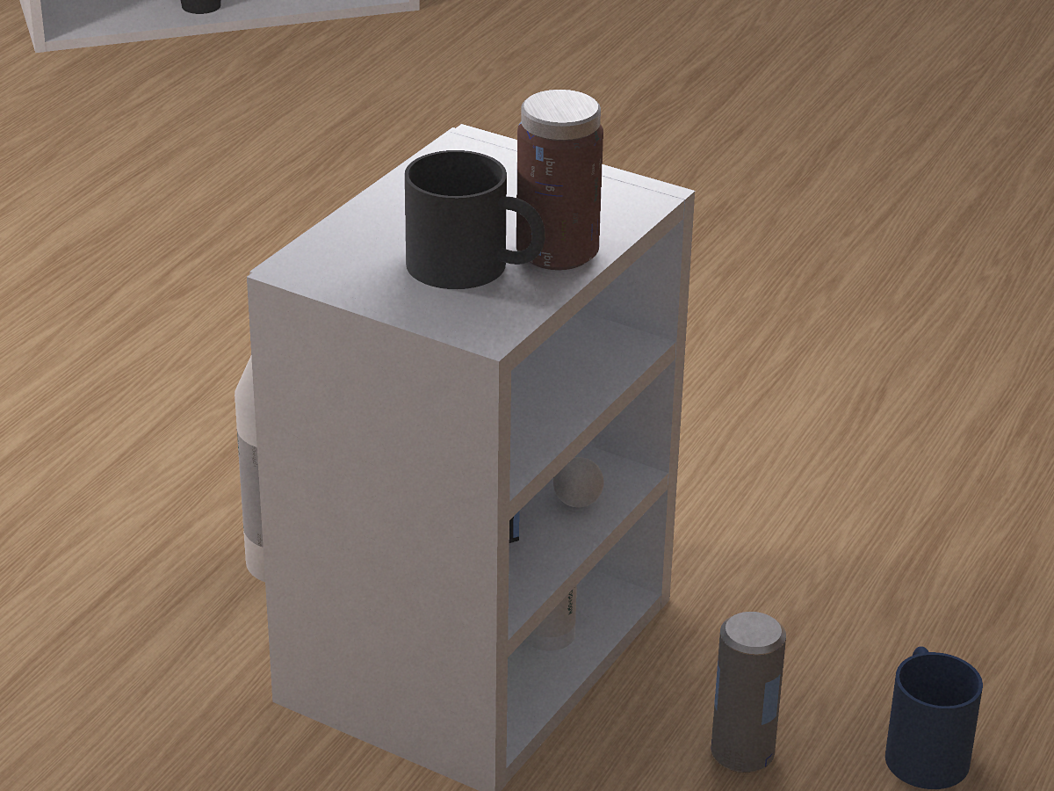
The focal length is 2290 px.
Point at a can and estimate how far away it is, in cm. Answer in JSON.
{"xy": [747, 691], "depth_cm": 183.8}
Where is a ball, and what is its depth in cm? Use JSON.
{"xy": [579, 482], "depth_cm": 191.4}
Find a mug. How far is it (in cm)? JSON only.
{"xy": [933, 720], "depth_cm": 183.8}
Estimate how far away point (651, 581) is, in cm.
205.9
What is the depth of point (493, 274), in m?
1.724
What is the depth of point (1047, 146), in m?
2.852
